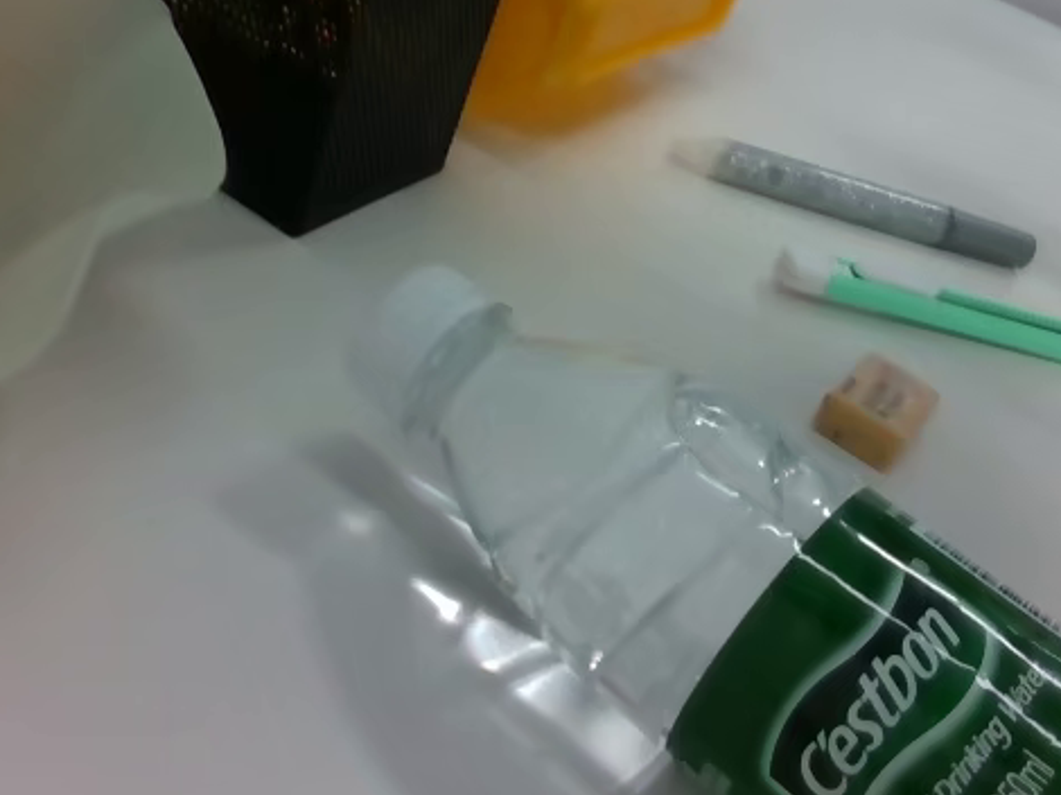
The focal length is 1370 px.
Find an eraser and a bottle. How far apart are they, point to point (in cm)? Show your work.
Eraser: pixel (874, 405), depth ≈ 35.5 cm
Bottle: pixel (741, 588), depth ≈ 23.0 cm
Difference across the image ≈ 6.2 cm
Depth difference = 35.5 − 23.0 = 12.5 cm
Straight-line distance = √(difference across the image² + depth difference²) = √(6.2² + 12.5²) = 14.0 cm
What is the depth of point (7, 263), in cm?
29.5
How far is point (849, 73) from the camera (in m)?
0.597
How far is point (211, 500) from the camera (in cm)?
27.5
